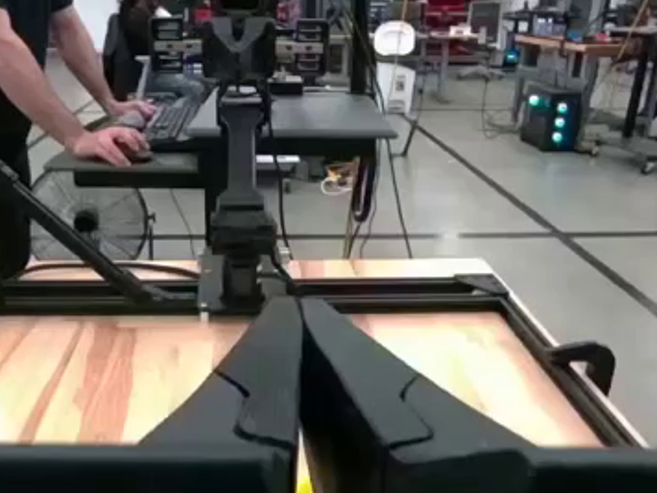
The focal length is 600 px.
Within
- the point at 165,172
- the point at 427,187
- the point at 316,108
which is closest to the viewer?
the point at 165,172

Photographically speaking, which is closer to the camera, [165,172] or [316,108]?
[165,172]

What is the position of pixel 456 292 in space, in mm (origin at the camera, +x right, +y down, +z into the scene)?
(181, 66, 909)

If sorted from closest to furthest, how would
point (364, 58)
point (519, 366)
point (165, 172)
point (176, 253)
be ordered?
point (519, 366) → point (165, 172) → point (364, 58) → point (176, 253)

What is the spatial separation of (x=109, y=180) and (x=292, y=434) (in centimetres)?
130.4

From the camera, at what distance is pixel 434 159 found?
4.690 meters

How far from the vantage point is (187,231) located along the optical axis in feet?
10.429

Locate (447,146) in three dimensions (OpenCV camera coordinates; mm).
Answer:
(948, -818, 5043)

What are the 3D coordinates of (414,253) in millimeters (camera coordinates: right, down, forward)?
(422, 34, 3151)

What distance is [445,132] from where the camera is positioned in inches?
212.88

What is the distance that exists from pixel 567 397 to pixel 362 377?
71.6 cm

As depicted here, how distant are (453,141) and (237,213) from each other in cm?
464.6

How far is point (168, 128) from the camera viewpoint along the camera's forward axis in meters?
1.417

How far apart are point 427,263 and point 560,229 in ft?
8.996

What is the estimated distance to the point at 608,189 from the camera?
422.2cm

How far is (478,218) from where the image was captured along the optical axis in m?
3.621

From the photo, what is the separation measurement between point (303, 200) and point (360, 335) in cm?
373.6

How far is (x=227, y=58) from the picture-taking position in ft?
1.834

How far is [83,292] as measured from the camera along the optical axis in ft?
2.745

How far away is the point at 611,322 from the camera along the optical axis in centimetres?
263.1

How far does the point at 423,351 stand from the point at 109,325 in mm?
416

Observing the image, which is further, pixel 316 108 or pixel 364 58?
pixel 364 58

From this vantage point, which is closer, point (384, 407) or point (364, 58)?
point (384, 407)
